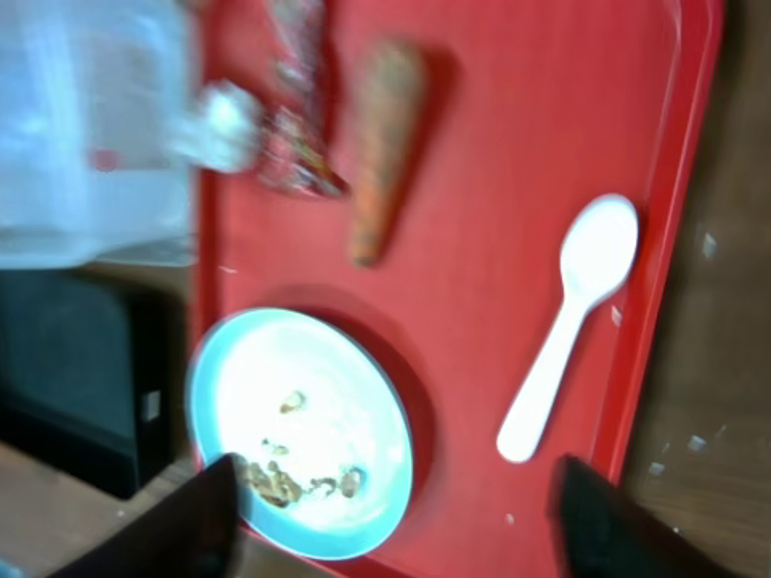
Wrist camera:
Operator: Measured only along the gripper's pointing direction, how far away from the fingertips is the pale blue plate at (270, 352) (inches)? Reply in plain English.
Robot: Looking down the gripper's axis, the fingertips are behind the pale blue plate at (270, 352) by 9.5 inches.
Operator: Where does the pale blue plate at (270, 352) sit laterally compared with the fingertips (inches)? Reply in plain English.
Robot: Measured left/right from the fingertips, the pale blue plate at (270, 352) sits 3.6 inches left.
